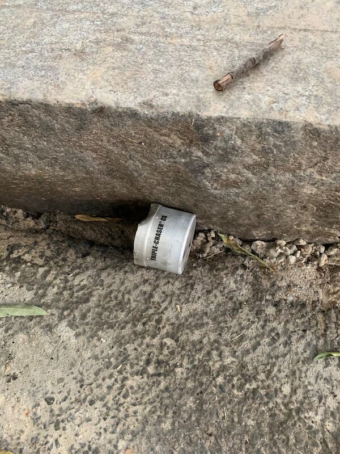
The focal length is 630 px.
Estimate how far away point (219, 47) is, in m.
0.611
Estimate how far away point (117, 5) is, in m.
0.649
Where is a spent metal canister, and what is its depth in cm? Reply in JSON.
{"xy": [164, 239], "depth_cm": 64.8}
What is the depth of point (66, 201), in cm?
71.3
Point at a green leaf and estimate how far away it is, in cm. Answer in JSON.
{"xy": [243, 251], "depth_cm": 70.2}
